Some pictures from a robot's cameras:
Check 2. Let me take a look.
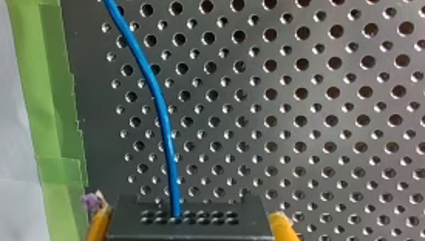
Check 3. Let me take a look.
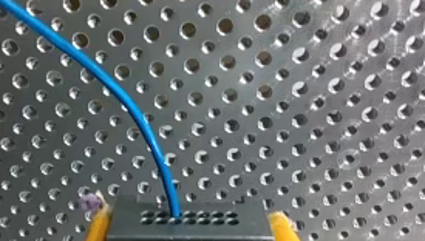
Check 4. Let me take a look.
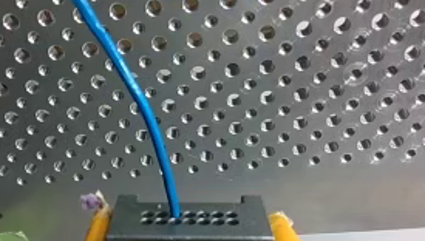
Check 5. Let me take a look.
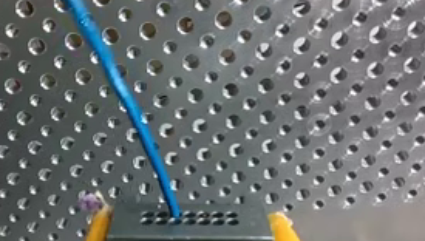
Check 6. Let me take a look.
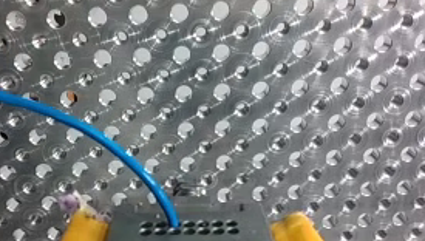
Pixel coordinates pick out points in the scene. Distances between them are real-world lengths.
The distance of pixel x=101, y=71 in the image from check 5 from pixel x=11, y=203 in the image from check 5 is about 0.112 m.
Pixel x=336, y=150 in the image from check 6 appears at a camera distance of 0.257 m.
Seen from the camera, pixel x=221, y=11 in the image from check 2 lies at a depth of 0.305 m.
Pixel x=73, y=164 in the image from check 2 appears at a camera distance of 0.369 m.
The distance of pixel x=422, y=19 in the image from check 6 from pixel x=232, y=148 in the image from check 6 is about 0.112 m.
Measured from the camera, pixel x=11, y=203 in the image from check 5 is 0.292 m away.
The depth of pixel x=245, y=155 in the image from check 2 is 0.343 m.
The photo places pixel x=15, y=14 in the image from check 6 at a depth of 0.227 m.
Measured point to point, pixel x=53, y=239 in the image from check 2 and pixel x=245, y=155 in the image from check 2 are 0.197 m apart.
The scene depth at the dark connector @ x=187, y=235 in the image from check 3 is 0.124 m.
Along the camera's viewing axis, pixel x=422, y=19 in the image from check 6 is 0.238 m out.
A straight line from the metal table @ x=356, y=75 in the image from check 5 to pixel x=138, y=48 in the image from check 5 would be 0.122 m long.
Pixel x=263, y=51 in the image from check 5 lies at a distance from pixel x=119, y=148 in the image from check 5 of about 0.104 m.
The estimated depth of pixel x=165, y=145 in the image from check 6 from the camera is 0.254 m.
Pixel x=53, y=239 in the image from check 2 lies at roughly 0.406 m from the camera.
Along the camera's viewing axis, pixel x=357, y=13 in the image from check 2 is 0.297 m out.
